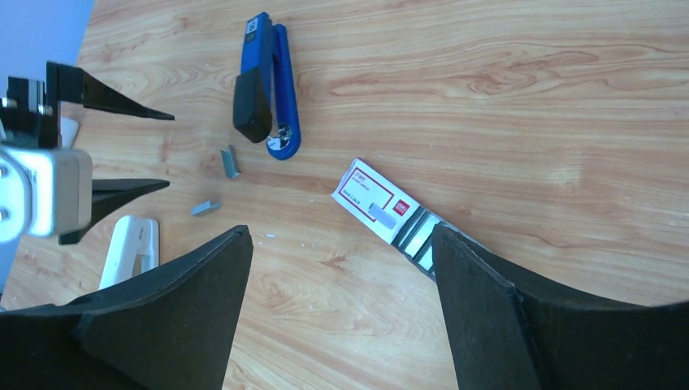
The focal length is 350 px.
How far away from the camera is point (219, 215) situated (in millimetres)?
367

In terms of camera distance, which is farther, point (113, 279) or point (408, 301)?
point (113, 279)

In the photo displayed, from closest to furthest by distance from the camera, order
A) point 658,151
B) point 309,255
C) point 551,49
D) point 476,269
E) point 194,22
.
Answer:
1. point 476,269
2. point 658,151
3. point 551,49
4. point 309,255
5. point 194,22

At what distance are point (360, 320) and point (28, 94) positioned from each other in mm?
259

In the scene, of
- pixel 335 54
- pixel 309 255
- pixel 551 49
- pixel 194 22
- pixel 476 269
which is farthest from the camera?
pixel 194 22

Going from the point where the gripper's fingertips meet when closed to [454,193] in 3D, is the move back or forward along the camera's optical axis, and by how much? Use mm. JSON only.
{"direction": "forward", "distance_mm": 108}

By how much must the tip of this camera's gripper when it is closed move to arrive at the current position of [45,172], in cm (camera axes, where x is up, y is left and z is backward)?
(2.7, 12.7, -0.6)

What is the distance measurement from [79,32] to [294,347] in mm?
713

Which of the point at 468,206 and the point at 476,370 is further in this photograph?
the point at 468,206

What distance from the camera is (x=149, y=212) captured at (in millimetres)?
426

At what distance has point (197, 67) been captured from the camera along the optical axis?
17.27 inches

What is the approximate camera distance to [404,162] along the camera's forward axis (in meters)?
0.281

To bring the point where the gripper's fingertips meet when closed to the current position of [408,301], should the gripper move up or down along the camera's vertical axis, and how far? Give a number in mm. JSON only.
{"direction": "down", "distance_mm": 62}

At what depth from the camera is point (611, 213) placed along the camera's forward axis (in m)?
0.211

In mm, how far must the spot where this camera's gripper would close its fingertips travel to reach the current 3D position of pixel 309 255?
163

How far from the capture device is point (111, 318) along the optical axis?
0.061 meters

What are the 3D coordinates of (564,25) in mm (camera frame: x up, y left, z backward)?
(118, -158, -244)

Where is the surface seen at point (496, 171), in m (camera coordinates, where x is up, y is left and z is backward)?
(0.015, -0.111, -0.247)

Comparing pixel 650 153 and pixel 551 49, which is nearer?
pixel 650 153

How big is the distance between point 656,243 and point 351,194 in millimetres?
195

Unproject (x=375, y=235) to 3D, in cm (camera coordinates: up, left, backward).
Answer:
(-3.4, -2.8, -28.1)

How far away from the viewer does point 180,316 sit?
0.283 ft

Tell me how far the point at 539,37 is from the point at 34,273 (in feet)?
2.348

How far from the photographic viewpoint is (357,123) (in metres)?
0.310

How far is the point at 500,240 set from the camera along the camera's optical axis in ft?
0.776

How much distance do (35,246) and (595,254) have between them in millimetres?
725
